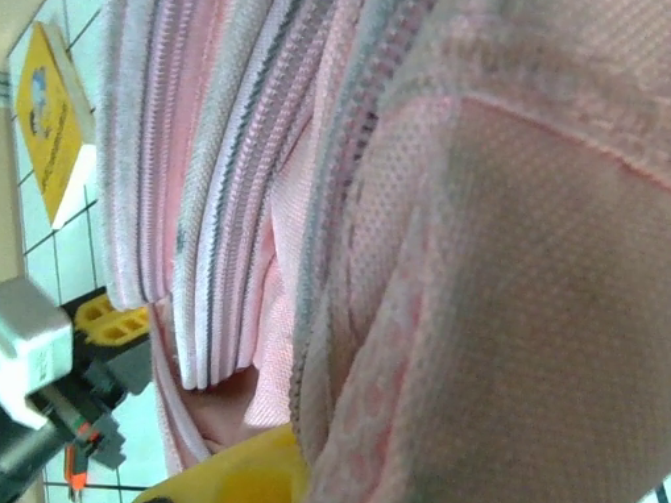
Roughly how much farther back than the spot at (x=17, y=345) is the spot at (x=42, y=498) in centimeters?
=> 46.8
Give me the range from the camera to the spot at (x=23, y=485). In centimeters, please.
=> 28.6
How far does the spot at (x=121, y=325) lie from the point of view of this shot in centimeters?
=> 31.0
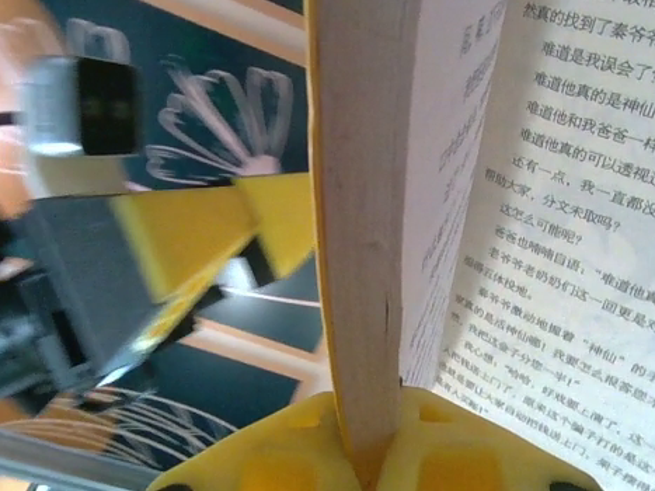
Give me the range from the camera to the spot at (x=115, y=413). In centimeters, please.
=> 70.7
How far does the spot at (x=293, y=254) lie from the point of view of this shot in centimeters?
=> 28.7
